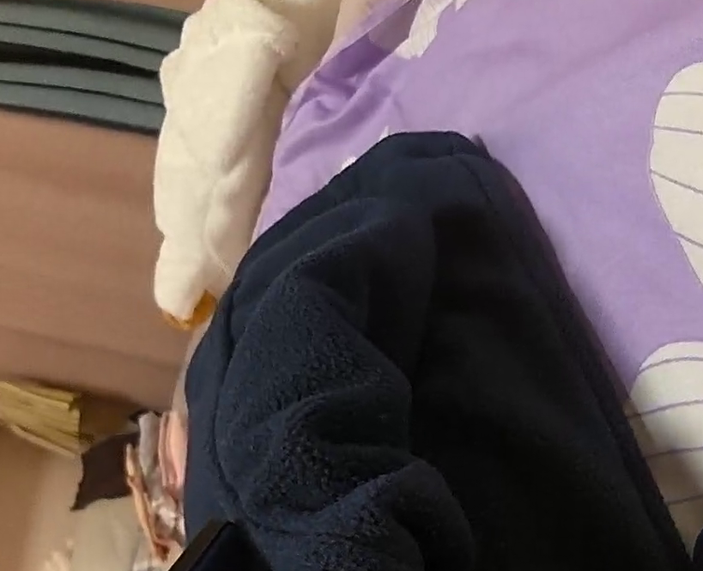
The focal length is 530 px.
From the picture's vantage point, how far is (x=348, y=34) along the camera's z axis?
0.451 m

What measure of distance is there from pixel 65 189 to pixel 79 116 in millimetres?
225

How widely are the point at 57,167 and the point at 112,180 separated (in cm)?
17.9

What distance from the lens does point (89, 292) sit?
1567 mm

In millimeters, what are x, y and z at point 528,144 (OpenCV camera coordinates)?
(62, -54, 187)

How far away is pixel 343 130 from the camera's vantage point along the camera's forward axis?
0.498m

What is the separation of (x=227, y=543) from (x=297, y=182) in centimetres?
48.8

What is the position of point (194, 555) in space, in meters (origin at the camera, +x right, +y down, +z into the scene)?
(-0.033, 0.049, 0.091)

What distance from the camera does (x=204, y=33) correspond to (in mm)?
580

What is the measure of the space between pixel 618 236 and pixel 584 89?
6.4cm

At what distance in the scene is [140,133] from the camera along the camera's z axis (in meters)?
1.299

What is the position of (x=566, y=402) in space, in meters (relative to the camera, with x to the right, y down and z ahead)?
(0.048, 0.026, 0.112)

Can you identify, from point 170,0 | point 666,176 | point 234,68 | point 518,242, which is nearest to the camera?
point 666,176

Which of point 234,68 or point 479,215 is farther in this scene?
point 234,68

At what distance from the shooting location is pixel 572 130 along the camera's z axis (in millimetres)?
160

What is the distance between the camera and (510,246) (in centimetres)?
15.0

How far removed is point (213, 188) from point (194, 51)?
0.574 ft

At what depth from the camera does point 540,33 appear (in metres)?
0.204

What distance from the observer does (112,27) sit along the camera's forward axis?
1.107 m

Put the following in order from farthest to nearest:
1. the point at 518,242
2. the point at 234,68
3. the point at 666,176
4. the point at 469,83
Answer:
the point at 234,68, the point at 469,83, the point at 518,242, the point at 666,176

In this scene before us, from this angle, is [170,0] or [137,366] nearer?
[170,0]

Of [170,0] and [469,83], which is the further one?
[170,0]

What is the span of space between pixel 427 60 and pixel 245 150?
11.53 inches
